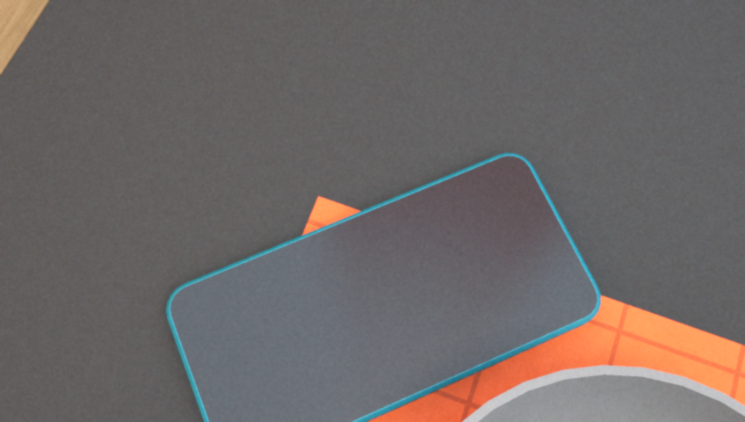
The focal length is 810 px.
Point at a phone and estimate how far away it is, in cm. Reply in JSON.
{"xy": [385, 302], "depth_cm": 31.7}
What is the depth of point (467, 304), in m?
0.316
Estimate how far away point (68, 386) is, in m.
0.315
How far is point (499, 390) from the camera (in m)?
0.314
